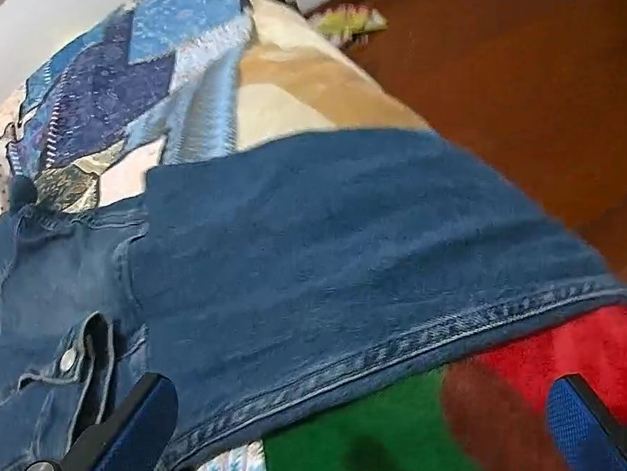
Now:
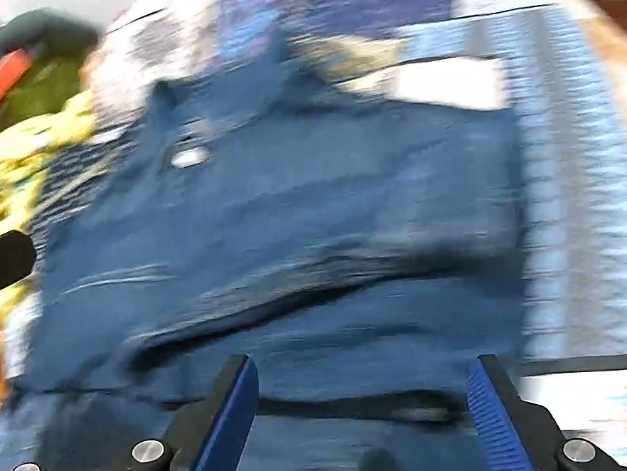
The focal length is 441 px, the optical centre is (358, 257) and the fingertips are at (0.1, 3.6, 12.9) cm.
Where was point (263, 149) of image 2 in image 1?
[22, 289]
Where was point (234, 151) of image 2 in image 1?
[8, 297]
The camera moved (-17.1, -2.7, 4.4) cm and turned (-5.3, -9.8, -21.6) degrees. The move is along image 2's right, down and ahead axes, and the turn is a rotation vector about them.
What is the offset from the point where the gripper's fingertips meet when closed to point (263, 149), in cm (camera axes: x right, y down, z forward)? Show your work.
Same point in image 1: (22, 289)
Lens distortion: too large to triangulate
Estimated depth ≈ 33.0 cm
Right of the camera ≈ -7.4 cm
Down from the camera ≈ -8.4 cm
Offset = (right, down, depth) - fingertips = (-7.4, -8.4, 33.0) - (0.1, 3.6, 12.9) = (-7.5, -12.0, 20.1) cm
Would the fingertips close on that exact spot? no
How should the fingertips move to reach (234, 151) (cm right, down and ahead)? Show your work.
Same point in image 1: (8, 297)
Lens distortion: too large to triangulate
Estimated depth ≈ 33.8 cm
Right of the camera ≈ -9.9 cm
Down from the camera ≈ -8.5 cm
Offset = (right, down, depth) - fingertips = (-9.9, -8.5, 33.8) - (0.1, 3.6, 12.9) = (-10.0, -12.1, 20.9) cm
Would the fingertips close on that exact spot? no
